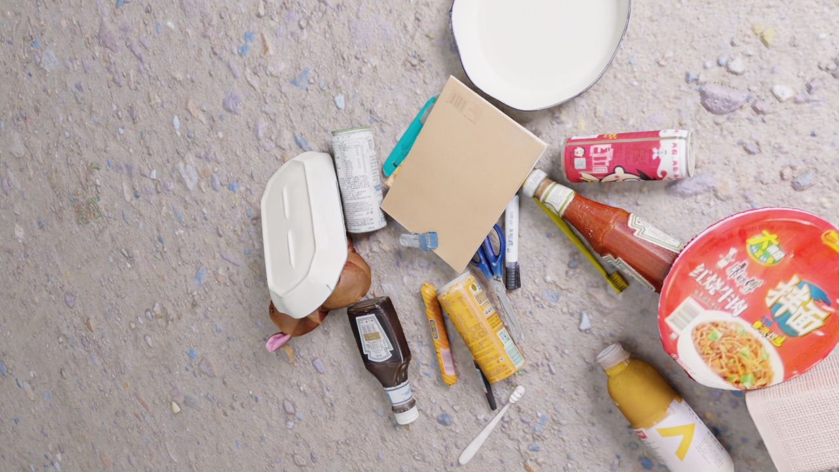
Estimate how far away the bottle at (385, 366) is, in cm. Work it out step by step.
Opposite edges: (366, 299), (409, 423)
Actual size ~ 20.0 cm
Size in the image = sqrt((409 - 366)**2 + (423 - 299)**2) = 131 px
Focal length ~ 600 px
Depth = focal length * actual size / size in the image = 600 * 20.0 / 131 = 91.6 cm
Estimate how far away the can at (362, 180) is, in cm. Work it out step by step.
Opposite edges: (349, 129), (368, 232)
Actual size ~ 14.9 cm
Size in the image = sqrt((368 - 349)**2 + (232 - 129)**2) = 105 px
Depth = focal length * actual size / size in the image = 600 * 14.9 / 105 = 85.1 cm
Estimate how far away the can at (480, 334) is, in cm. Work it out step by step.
Opposite edges: (452, 280), (509, 377)
Actual size ~ 15.1 cm
Size in the image = sqrt((509 - 452)**2 + (377 - 280)**2) = 113 px
Depth = focal length * actual size / size in the image = 600 * 15.1 / 113 = 80.2 cm
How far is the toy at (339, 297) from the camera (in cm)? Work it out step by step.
Opposite edges: (266, 347), (366, 262)
Actual size ~ 20.1 cm
Size in the image = sqrt((366 - 266)**2 + (347 - 262)**2) = 131 px
Depth = focal length * actual size / size in the image = 600 * 20.1 / 131 = 92.1 cm
